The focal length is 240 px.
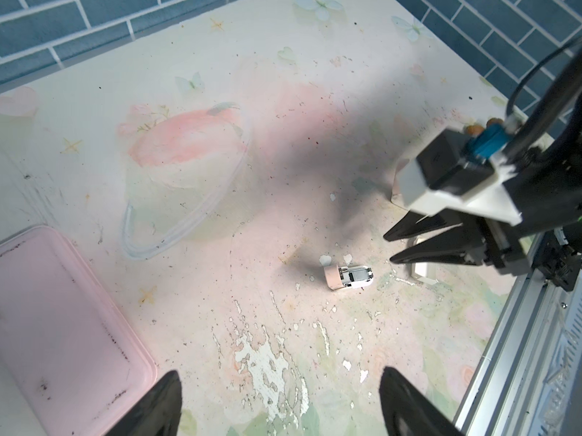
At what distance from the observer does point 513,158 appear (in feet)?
0.48

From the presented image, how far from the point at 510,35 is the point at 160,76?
0.76 meters

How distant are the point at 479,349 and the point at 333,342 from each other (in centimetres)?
22.8

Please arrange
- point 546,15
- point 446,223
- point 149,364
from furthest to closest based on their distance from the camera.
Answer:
point 546,15, point 149,364, point 446,223

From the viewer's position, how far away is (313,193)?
38.6cm

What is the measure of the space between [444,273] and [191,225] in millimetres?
386

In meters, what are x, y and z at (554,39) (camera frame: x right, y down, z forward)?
(0.555, -0.352, 0.583)

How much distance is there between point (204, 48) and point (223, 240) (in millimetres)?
337

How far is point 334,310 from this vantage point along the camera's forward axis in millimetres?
323

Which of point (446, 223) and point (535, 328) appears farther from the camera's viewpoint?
point (535, 328)

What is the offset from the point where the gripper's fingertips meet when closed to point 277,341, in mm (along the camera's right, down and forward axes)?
(-12, 85, 201)

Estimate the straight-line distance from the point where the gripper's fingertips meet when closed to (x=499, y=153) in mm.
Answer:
166

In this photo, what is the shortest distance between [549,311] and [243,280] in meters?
0.50

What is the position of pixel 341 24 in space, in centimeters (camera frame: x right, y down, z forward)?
(10.8, -38.9, 57.3)

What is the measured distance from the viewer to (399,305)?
0.35 metres

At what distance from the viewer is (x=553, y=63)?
601 mm

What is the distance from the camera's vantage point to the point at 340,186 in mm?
404

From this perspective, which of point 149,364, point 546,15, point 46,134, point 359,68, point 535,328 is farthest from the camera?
point 546,15

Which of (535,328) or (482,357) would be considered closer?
(482,357)

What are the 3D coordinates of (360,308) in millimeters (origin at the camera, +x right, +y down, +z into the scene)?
(95, 118, 333)

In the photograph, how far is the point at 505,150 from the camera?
145 millimetres

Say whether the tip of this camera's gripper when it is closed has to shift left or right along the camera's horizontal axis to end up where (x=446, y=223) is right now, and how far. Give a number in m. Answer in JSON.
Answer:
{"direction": "right", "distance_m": 0.138}

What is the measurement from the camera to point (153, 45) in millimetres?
422

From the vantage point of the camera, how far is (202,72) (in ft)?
1.40

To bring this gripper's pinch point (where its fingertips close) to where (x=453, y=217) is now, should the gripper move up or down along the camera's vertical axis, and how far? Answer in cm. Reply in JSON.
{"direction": "up", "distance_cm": 5.7}

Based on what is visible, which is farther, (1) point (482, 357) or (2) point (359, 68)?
(2) point (359, 68)

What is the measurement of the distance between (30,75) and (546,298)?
0.88m
